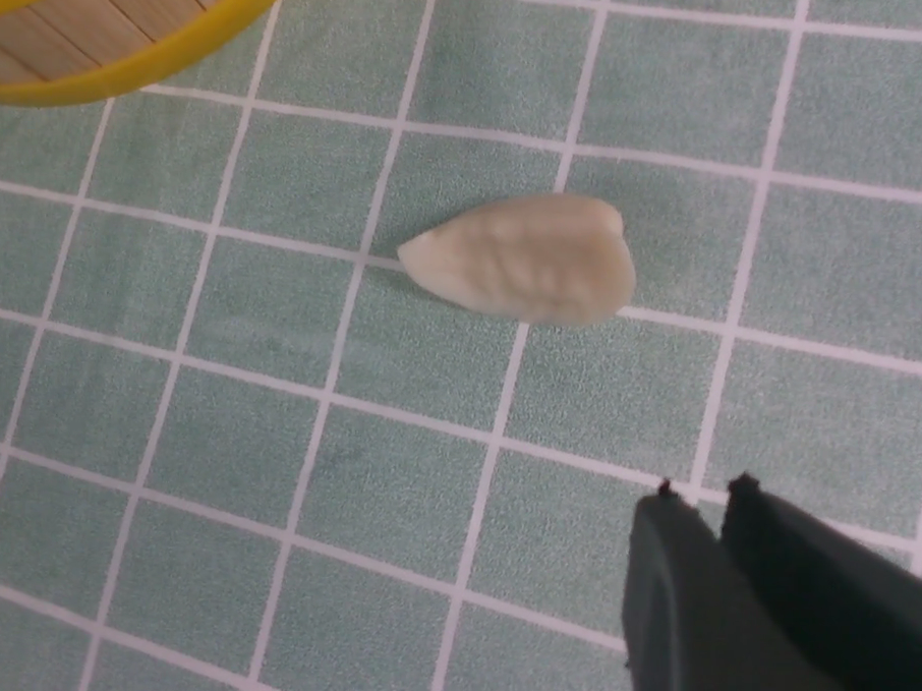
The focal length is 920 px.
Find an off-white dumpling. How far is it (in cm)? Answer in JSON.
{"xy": [520, 257], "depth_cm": 22.8}
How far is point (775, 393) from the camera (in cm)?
22.2
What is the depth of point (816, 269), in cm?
22.4
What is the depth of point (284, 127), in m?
0.278
